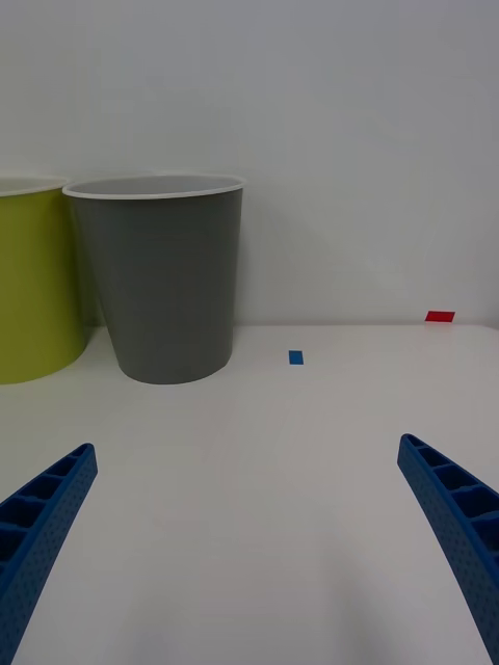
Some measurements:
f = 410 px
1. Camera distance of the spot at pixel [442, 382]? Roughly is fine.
Around 508 mm.
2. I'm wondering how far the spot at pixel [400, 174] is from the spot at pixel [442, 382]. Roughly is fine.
They're about 286 mm apart.
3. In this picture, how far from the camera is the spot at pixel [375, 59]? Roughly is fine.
Around 492 mm.
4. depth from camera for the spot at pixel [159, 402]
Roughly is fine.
478 mm or so.
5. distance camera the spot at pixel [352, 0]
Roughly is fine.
It's about 466 mm away.
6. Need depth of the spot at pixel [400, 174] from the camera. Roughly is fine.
Roughly 554 mm.
